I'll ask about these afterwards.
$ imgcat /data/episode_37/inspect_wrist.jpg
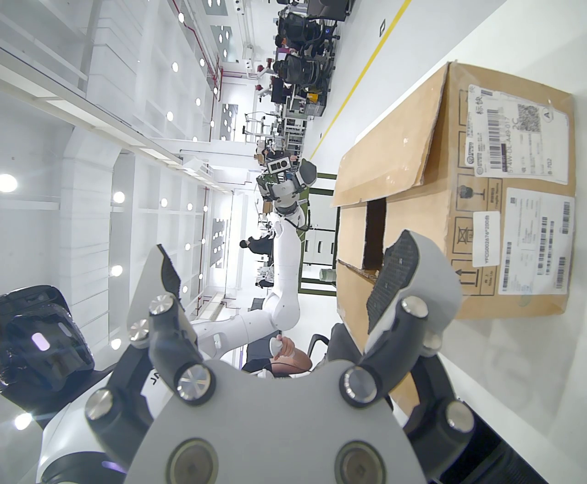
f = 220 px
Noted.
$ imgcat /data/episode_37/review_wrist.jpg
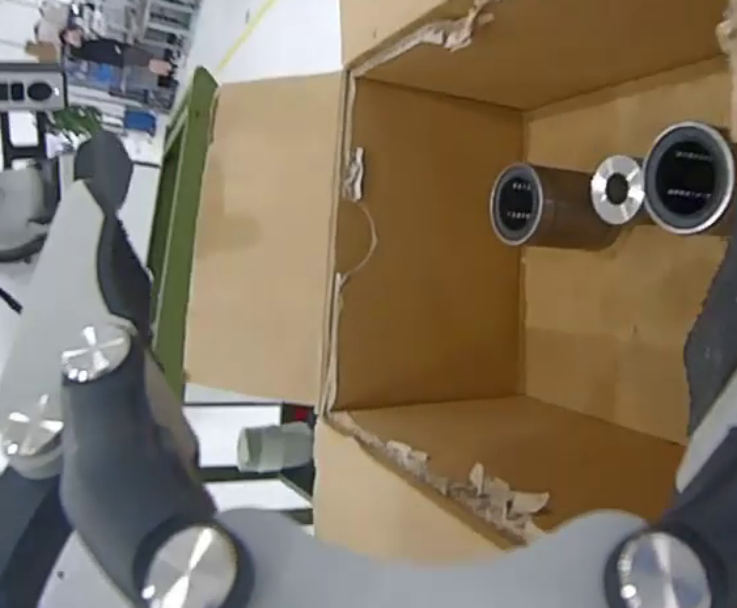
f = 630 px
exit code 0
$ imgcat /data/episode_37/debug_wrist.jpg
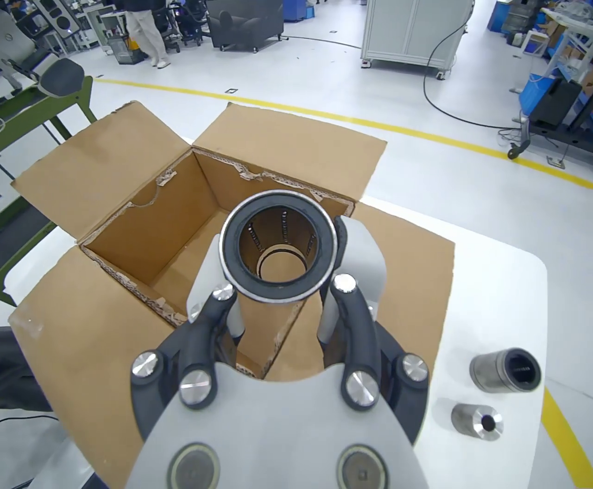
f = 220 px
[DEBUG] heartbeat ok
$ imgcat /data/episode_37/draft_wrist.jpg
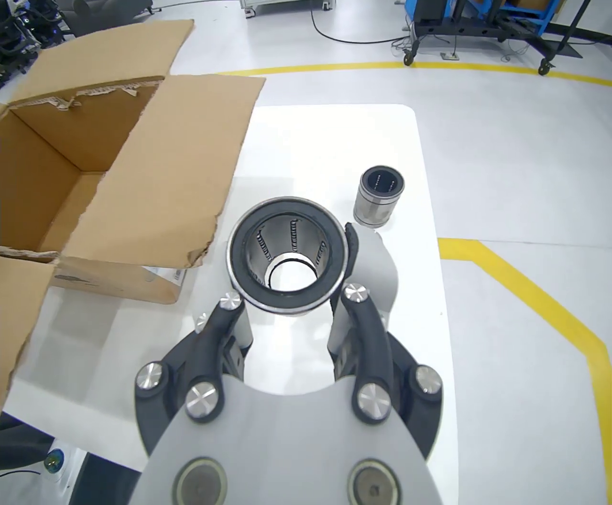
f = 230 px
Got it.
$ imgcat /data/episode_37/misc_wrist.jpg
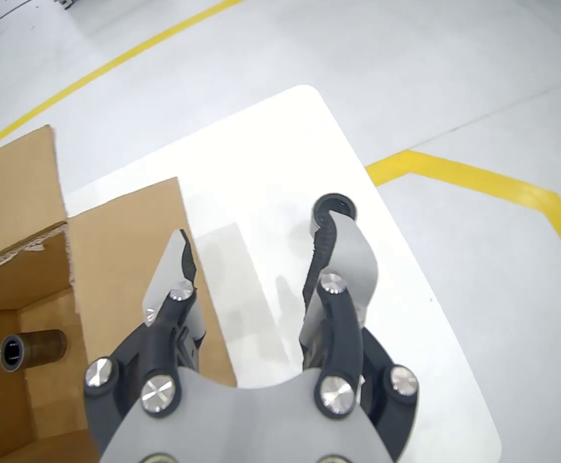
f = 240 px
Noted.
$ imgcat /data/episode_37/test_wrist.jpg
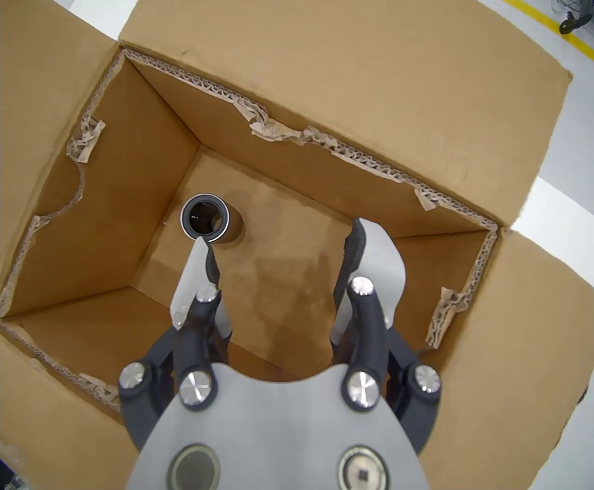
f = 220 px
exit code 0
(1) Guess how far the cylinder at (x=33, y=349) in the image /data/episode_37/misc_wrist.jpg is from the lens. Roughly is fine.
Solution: ~28 cm
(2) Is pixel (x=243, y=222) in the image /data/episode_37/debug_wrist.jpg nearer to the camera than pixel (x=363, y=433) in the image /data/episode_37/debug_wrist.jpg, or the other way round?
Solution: Pixel (x=363, y=433) in the image /data/episode_37/debug_wrist.jpg
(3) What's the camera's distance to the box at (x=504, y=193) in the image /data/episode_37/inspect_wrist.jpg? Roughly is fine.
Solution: ~18 cm
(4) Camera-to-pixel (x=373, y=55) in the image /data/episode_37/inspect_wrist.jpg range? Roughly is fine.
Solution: ~211 cm
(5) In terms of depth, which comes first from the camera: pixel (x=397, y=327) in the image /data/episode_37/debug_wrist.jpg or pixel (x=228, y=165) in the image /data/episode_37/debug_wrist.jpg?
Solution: Pixel (x=397, y=327) in the image /data/episode_37/debug_wrist.jpg
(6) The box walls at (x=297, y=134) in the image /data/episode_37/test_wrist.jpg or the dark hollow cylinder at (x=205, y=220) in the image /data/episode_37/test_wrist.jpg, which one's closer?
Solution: The box walls
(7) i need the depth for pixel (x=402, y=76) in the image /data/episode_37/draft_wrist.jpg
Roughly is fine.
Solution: ~150 cm
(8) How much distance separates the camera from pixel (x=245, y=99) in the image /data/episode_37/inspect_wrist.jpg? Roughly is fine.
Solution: ~615 cm
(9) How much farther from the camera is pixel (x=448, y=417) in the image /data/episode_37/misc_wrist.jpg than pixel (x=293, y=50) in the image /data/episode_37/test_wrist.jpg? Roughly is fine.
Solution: 14 cm
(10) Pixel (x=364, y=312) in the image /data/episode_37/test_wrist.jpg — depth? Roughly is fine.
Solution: ~7 cm
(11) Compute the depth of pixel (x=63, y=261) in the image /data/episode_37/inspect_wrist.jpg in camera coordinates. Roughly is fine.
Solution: ~309 cm
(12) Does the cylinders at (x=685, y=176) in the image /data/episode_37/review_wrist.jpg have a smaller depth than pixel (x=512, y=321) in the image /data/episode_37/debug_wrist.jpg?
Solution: Yep
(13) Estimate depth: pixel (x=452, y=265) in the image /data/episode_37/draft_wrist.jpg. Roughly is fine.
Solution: ~89 cm
